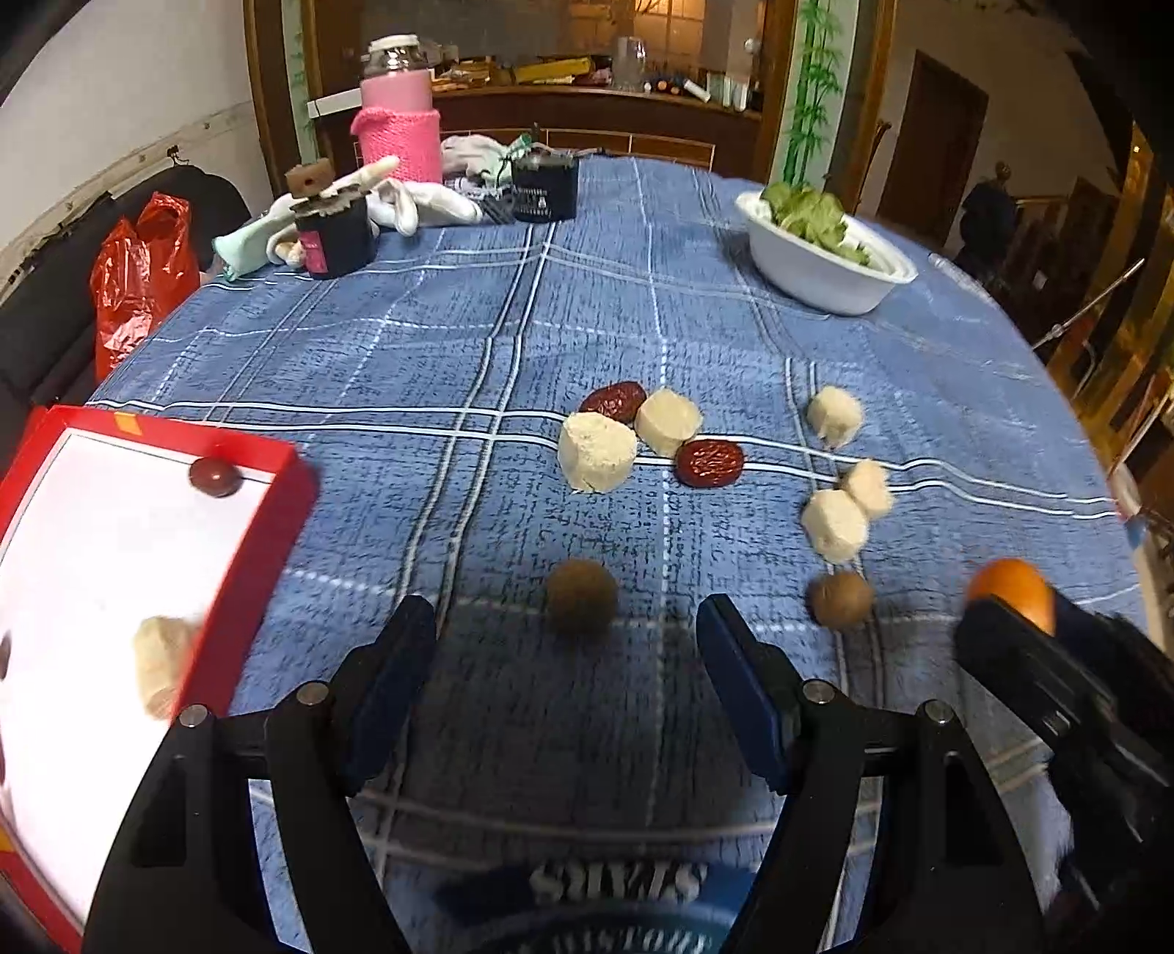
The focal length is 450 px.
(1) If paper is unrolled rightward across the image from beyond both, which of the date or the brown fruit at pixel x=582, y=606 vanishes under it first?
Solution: the date
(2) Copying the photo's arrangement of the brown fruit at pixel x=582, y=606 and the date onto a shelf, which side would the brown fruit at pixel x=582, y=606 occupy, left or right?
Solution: right
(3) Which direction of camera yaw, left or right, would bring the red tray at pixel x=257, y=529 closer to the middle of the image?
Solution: left
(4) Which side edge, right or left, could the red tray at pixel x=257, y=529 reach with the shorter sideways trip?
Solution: left
